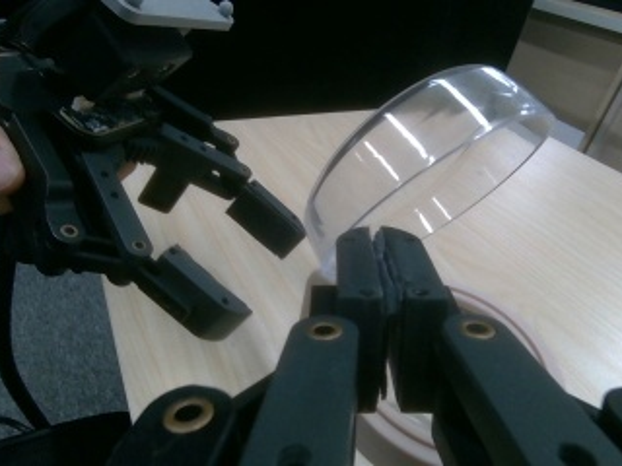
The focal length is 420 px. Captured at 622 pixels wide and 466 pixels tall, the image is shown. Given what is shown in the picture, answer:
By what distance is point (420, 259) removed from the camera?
0.089 metres

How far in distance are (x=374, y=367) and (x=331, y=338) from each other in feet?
0.049

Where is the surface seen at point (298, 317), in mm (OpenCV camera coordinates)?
(-8, 54, 273)

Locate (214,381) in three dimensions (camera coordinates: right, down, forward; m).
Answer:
(-0.051, 0.079, 0.228)

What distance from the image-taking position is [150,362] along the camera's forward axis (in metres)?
0.234

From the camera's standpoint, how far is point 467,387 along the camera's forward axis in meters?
0.056

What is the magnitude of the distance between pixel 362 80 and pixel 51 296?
0.927 m

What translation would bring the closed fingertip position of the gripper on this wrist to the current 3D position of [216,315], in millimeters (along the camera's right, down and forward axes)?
(-50, 24, 48)

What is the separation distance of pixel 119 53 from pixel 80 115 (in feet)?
0.099

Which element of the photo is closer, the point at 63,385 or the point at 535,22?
the point at 63,385

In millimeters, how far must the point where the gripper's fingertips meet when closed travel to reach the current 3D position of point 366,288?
34

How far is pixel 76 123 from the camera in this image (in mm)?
165

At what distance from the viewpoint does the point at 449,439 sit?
6.5 centimetres

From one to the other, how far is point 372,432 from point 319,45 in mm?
848

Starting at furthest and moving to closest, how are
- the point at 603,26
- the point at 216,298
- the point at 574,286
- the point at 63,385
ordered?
1. the point at 603,26
2. the point at 63,385
3. the point at 574,286
4. the point at 216,298

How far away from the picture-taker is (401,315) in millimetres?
75

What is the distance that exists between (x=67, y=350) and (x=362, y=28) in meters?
0.958

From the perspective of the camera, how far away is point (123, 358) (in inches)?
9.22

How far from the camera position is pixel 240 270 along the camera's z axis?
29.9 centimetres

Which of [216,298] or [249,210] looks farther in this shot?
[249,210]

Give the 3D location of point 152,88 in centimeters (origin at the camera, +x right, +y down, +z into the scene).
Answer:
(-7.4, -6.8, 20.2)

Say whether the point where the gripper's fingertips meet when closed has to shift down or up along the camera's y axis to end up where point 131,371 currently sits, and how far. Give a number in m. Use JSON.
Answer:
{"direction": "down", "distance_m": 0.067}

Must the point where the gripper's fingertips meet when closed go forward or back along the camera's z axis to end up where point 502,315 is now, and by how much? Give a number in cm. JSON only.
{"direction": "forward", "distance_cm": 4.5}

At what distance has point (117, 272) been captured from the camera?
15.5 centimetres

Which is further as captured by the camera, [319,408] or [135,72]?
[135,72]

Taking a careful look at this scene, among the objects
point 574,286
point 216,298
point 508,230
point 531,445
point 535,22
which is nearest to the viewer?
point 531,445

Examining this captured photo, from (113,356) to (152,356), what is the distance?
0.843 m
